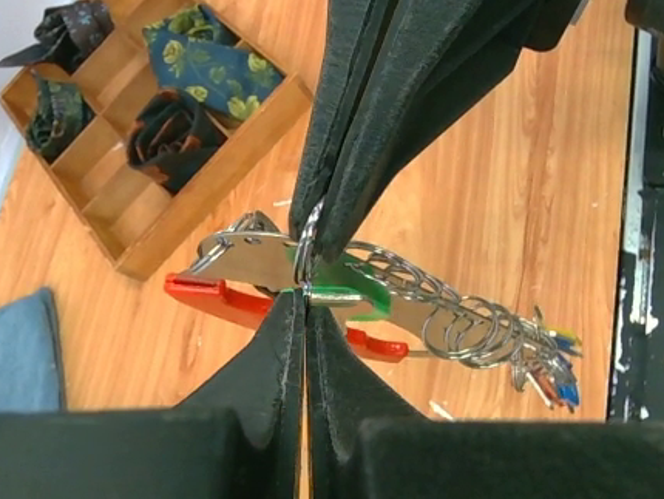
Prompt: As seen in the photo, which lies farther from the camera: the spot at (x=388, y=238) or the spot at (x=426, y=331)?
Response: the spot at (x=388, y=238)

Prompt: What's the camera depth reading for the spot at (x=616, y=400)?
Response: approximately 43.3 centimeters

Prompt: closer one? the spot at (x=82, y=195) / the spot at (x=422, y=10)
Response: the spot at (x=422, y=10)

Prompt: Estimate the distance from the camera to the spot at (x=135, y=56).
Response: approximately 68.4 centimeters

Prompt: Find the distance between the spot at (x=519, y=275) and the camera.
Response: approximately 48.4 centimeters

Prompt: The spot at (x=422, y=10) to the spot at (x=135, y=56), how far?
Response: approximately 64.9 centimeters

Prompt: How far would I have to move to get from the spot at (x=616, y=400) to the spot at (x=82, y=195) in a straight line?
Response: approximately 57.0 centimeters

